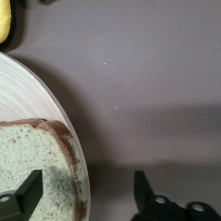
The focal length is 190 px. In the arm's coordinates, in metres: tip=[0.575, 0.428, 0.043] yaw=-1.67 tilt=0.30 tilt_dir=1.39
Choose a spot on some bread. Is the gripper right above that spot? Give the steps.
Bread: at (18, 152)
Going straight down, the gripper lands at: (89, 177)
Error right in the image: about -0.071 m
Error up in the image: about 0.017 m
Image right, in the arm's axes = (cos(yaw), sin(yaw)) = (cos(-1.67), sin(-1.67)) = (-0.099, -0.995)
Image up, in the arm's axes = (-sin(yaw), cos(yaw)) = (0.995, -0.099)
Move = error right * image right + error up * image up = -0.071 * (-0.099, -0.995) + 0.017 * (0.995, -0.099) = (0.024, 0.069) m
Target = tip + move = (0.575, 0.428) + (0.024, 0.069) = (0.599, 0.497) m
Length of the move = sqrt(0.024^2 + 0.069^2) = 0.073 m
Lined up (within 0.02 m)? 0.073 >= 0.02, so no
